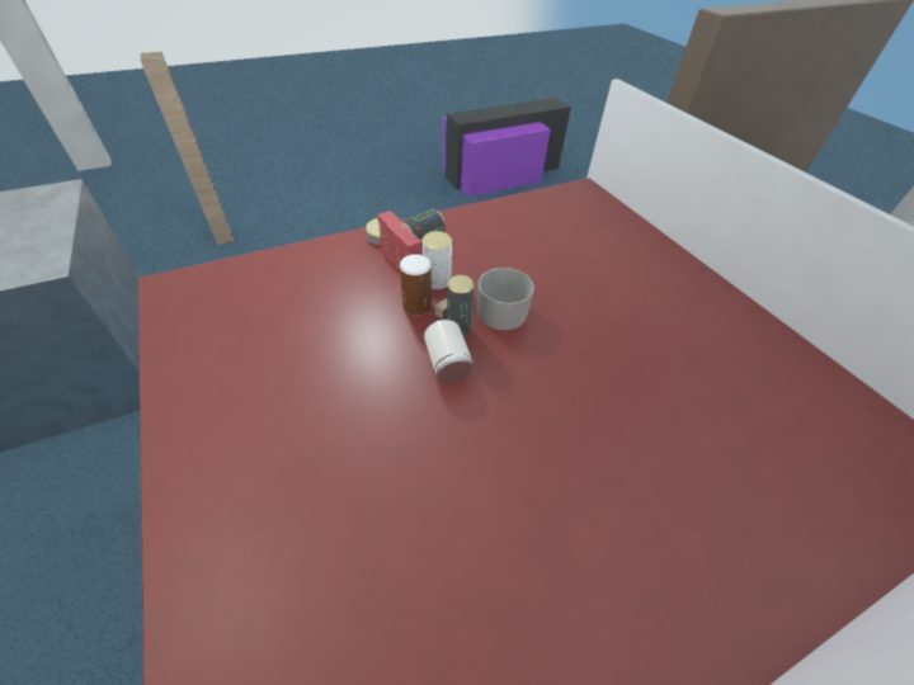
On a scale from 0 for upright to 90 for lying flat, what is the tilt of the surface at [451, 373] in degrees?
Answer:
0
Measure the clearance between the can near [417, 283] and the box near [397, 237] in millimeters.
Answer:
53
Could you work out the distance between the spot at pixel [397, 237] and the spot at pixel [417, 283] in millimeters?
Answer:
164
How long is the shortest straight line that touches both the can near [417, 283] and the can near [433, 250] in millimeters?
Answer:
34
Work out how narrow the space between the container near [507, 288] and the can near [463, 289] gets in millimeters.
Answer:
30
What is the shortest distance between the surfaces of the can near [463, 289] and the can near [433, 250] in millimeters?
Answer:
111
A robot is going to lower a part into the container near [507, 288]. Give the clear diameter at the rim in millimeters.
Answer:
115
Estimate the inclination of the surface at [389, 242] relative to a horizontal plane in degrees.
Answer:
90
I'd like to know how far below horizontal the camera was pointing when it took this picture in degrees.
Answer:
47
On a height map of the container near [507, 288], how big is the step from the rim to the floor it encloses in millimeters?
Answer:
77
